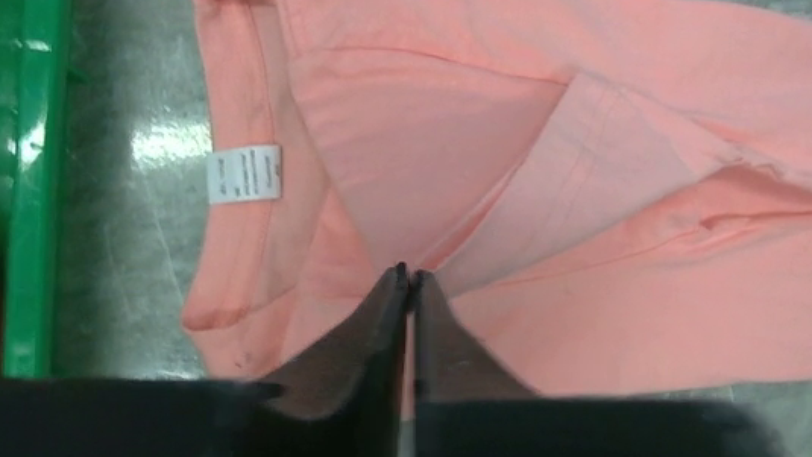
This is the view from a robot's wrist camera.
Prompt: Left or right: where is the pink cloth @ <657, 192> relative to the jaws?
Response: Right

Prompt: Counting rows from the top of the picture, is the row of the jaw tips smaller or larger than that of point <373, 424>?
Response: Smaller

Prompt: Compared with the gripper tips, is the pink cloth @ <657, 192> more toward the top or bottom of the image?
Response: Top

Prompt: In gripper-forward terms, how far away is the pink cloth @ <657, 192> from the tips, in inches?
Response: Approximately 5.4 inches

